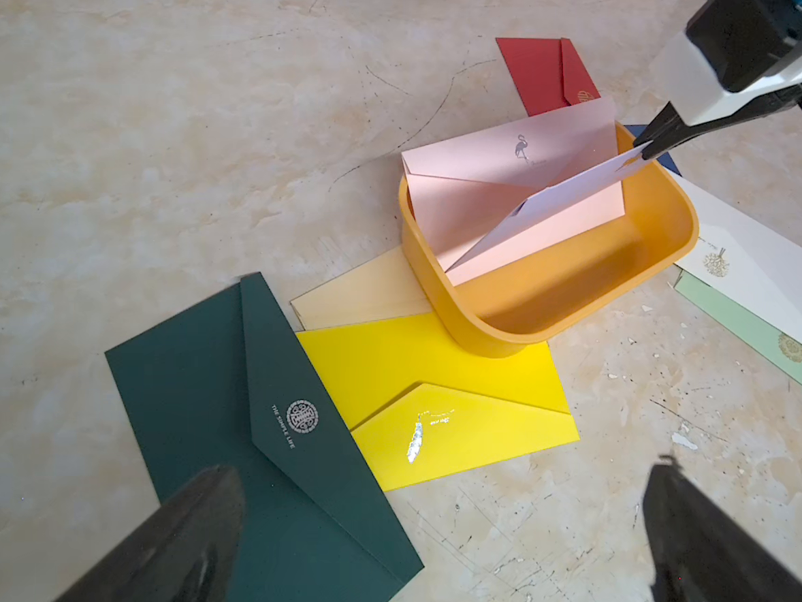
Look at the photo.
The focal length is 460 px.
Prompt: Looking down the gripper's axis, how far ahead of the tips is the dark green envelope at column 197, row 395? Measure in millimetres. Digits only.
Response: 164

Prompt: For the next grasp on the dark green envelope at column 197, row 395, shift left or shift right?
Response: left

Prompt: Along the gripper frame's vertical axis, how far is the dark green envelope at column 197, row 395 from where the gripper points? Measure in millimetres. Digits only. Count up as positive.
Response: -137

